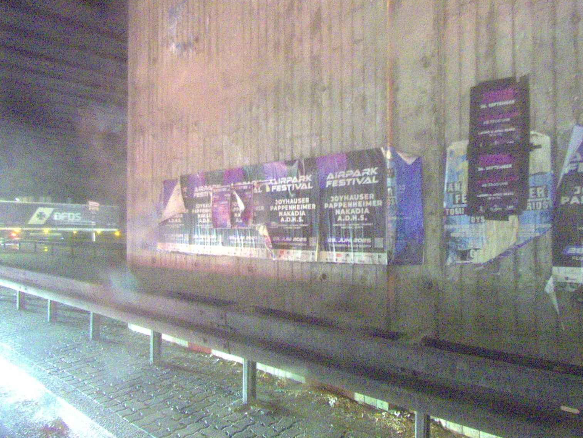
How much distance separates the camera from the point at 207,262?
398 cm

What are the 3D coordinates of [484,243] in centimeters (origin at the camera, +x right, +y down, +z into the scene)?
(118, 15, 238)

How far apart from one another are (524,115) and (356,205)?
1.19 metres

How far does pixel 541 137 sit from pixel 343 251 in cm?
145

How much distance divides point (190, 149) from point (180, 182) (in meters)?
0.38

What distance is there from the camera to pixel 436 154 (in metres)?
2.62

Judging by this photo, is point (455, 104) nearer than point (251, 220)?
Yes

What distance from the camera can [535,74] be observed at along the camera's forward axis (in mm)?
2240

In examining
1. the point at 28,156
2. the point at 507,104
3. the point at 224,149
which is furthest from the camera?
the point at 28,156

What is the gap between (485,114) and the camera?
2405 millimetres

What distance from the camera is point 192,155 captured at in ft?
13.8

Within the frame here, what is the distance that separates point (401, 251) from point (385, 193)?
0.41 m

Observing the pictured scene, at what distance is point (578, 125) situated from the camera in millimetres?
2113

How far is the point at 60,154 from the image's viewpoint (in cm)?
1894

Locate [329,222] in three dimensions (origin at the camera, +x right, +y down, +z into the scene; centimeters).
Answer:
(30, 2, 308)

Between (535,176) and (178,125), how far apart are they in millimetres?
3604

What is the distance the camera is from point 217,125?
3.92 metres

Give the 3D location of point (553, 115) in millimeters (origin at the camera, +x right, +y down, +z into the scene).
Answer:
(1462, -558, 2174)

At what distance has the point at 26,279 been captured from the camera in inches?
204

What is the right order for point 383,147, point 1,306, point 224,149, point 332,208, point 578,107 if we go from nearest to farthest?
point 578,107
point 383,147
point 332,208
point 224,149
point 1,306

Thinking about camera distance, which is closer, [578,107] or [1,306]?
[578,107]

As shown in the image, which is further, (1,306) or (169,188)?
(1,306)

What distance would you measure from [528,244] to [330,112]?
1.65 meters
